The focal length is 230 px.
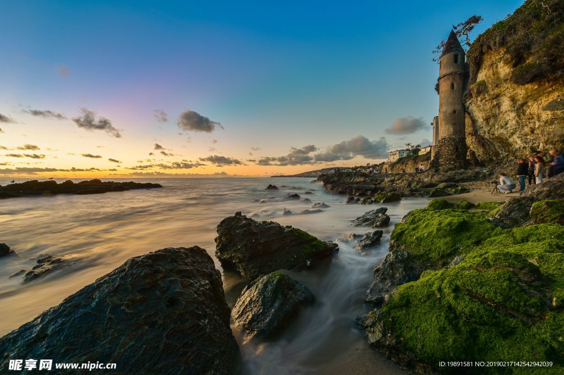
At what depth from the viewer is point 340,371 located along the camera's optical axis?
2479mm

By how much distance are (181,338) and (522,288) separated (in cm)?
316

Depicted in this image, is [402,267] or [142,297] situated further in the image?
[402,267]

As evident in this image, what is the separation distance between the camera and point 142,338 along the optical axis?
2193 mm

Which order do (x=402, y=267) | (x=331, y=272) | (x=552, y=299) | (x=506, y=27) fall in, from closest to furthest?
(x=552, y=299) < (x=402, y=267) < (x=331, y=272) < (x=506, y=27)

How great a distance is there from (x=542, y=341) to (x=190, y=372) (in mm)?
2868

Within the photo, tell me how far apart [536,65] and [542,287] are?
20698 mm

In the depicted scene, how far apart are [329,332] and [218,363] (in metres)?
1.58

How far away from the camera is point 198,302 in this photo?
268 centimetres

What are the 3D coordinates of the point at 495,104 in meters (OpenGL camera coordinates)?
(17.83, 6.90, -19.41)

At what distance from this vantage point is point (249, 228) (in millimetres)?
5301

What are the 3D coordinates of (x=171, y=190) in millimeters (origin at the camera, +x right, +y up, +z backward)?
(-21444, -639, -44875)

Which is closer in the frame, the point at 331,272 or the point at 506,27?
the point at 331,272

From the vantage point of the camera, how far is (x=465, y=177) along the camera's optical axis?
1783 cm

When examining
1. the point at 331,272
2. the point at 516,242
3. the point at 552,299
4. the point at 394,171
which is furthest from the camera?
the point at 394,171

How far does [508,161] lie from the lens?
1961cm

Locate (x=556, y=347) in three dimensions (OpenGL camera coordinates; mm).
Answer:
(1959, -1146, -1660)

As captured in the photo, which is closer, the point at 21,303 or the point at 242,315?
the point at 242,315

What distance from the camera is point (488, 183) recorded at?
14930mm

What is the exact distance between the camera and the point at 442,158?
2548 centimetres

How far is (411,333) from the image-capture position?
2.25m

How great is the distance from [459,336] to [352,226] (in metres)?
7.07

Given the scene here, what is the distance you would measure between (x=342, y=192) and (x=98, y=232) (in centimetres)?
2005
